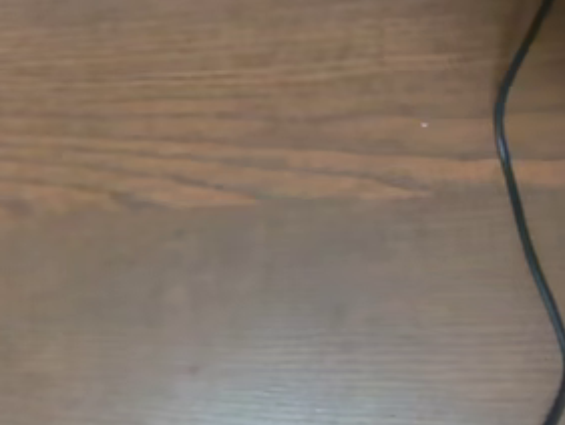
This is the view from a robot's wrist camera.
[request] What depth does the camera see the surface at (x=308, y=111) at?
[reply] 42.2 cm
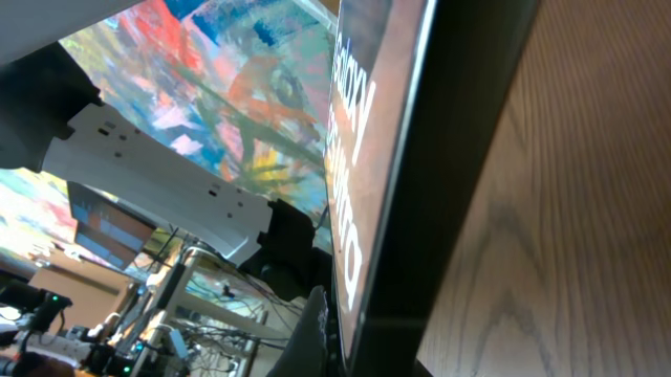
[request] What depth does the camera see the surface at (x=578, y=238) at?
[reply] 26.6 cm
